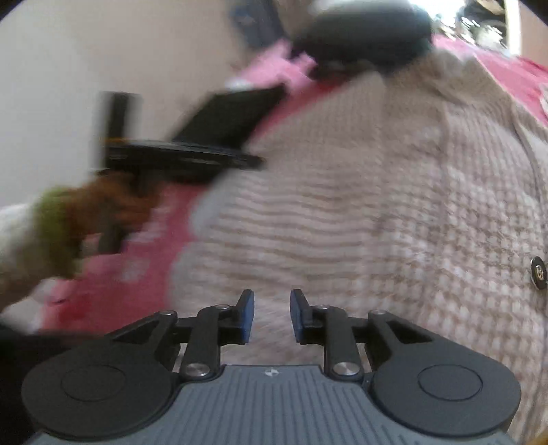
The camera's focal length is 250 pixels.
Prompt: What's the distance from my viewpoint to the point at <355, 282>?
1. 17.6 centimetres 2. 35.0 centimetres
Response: 1.

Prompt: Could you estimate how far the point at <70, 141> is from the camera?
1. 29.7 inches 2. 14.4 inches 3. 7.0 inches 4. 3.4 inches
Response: 1.

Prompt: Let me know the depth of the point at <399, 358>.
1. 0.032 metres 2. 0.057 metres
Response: 2.

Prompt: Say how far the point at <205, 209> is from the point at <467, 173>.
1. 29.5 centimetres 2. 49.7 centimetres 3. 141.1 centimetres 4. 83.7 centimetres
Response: 1.

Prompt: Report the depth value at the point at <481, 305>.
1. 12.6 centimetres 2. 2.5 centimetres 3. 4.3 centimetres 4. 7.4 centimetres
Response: 1.

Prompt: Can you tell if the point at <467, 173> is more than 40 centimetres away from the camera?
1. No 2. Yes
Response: 1.

